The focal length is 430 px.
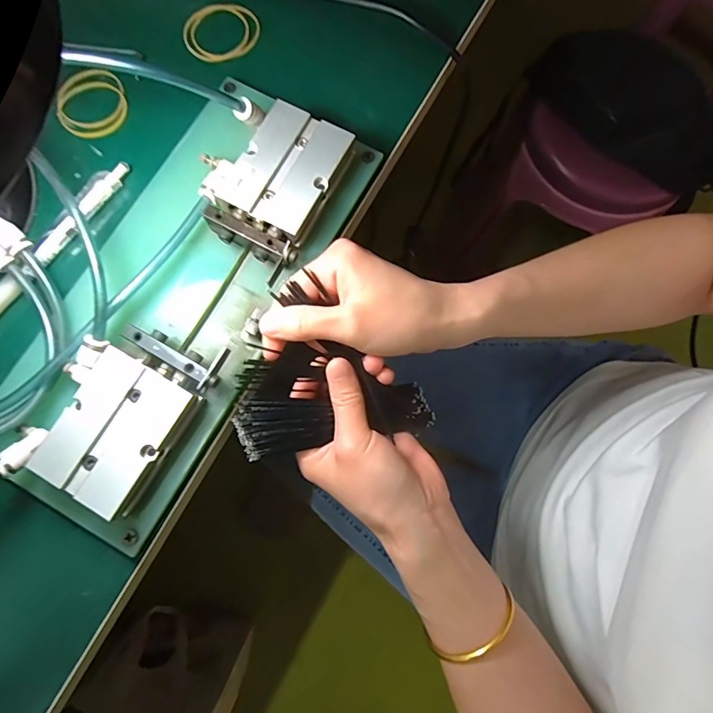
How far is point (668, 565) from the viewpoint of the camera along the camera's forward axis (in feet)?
0.664

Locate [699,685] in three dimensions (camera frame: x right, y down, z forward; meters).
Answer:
(0.136, 0.131, 0.171)

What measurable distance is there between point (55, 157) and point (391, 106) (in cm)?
22.9

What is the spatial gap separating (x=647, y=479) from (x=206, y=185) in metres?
0.326

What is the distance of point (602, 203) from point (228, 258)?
58.7cm

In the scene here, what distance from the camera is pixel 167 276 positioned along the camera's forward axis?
26.1 centimetres

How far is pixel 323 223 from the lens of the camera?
27.6 centimetres

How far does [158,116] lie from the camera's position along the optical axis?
0.288m

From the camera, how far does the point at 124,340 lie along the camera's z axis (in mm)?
235

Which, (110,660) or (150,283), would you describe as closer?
(150,283)

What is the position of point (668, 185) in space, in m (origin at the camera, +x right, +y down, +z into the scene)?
(0.439, -0.240, 0.606)

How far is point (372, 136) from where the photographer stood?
0.970ft

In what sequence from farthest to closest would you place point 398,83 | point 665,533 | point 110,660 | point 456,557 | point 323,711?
point 323,711 > point 110,660 > point 398,83 > point 456,557 > point 665,533

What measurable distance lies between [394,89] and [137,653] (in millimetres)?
851

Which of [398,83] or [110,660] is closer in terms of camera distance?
[398,83]

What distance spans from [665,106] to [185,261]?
66.1 centimetres

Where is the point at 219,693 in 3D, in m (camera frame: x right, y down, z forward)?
(-0.221, 0.545, 0.696)

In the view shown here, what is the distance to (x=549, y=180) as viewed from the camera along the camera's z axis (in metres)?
0.645

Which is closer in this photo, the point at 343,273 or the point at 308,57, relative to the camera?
the point at 343,273

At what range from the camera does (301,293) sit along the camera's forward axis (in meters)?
0.241

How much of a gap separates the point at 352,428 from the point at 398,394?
0.039 meters

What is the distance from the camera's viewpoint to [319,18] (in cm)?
30.4

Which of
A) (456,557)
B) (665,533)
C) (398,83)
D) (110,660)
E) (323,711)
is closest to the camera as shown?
(665,533)
